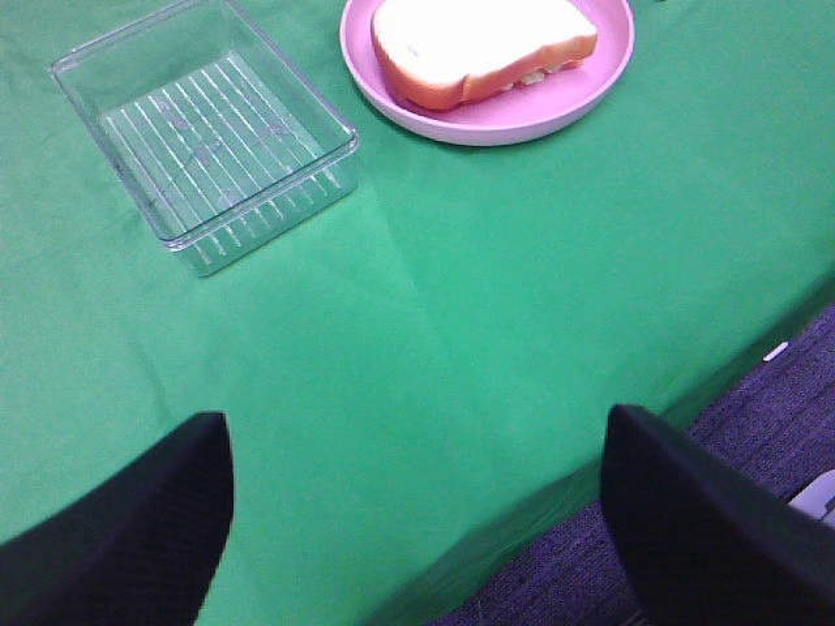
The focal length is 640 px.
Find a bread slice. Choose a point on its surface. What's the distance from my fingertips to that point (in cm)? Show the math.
Where the fingertips would meet: at (414, 453), depth ~ 12.1 cm
Bread slice: at (448, 52), depth ~ 45.1 cm
Forward = object depth - fingertip depth = 45.1 - 12.1 = 33.0 cm
Right of the fingertips ~ 2.3 cm
Down from the fingertips ~ -19.4 cm
Distance = sqrt(forward**2 + right**2 + down**2) = sqrt(33.0**2 + 2.3**2 + (-19.4)**2) = 38.3 cm
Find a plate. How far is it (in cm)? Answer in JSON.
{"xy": [523, 114], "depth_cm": 45.6}
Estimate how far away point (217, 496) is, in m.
0.11
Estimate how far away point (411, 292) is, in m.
0.39
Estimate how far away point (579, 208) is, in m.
0.42
